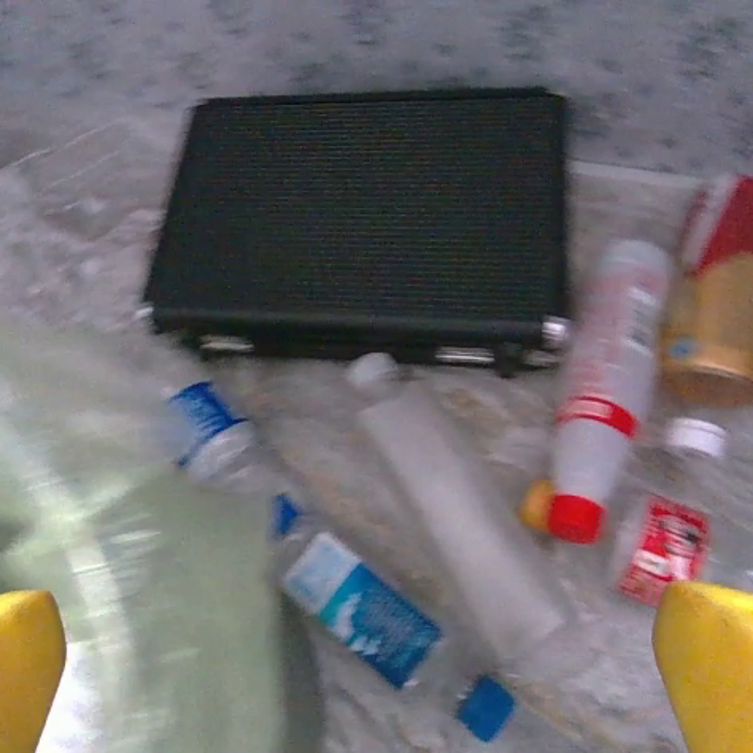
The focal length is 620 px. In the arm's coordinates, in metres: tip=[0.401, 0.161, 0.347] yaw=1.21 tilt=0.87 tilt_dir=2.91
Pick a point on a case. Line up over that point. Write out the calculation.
Case: pixel (359, 207)
Going straight down, the gripper lands at: (434, 643)
Error right in the picture ≈ -0.033 m
Error up in the picture ≈ 0.286 m
Picture right, in the arm's axes = (cos(yaw), sin(yaw)) = (cos(1.21), sin(1.21)) = (0.353, 0.936)
Picture up, in the arm's axes = (-sin(yaw), cos(yaw)) = (-0.936, 0.353)
Move = error right × picture right + error up × picture up = -0.033 × (0.353, 0.936) + 0.286 × (-0.936, 0.353) = (-0.279, 0.070) m
Target = tip + move = (0.401, 0.161) + (-0.279, 0.070) = (0.122, 0.231) m
Length of the move = √((-0.279)² + 0.070²) = 0.288 m
Lined up before the move (within 0.02 m)? 0.288 ≥ 0.02, so no
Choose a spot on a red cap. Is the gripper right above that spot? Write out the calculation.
Red cap: pixel (575, 518)
Going straight down, the gripper lands at: (434, 643)
Error right in the picture ≈ 0.081 m
Error up in the picture ≈ 0.060 m
Picture right, in the arm's axes = (cos(yaw), sin(yaw)) = (cos(1.21), sin(1.21)) = (0.353, 0.936)
Picture up, in the arm's axes = (-sin(yaw), cos(yaw)) = (-0.936, 0.353)
Move = error right × picture right + error up × picture up = 0.081 × (0.353, 0.936) + 0.060 × (-0.936, 0.353) = (-0.028, 0.097) m
Target = tip + move = (0.401, 0.161) + (-0.028, 0.097) = (0.373, 0.258) m
Length of the move = √((-0.028)² + 0.097²) = 0.101 m
Lined up (within 0.02 m)? 0.101 ≥ 0.02, so no
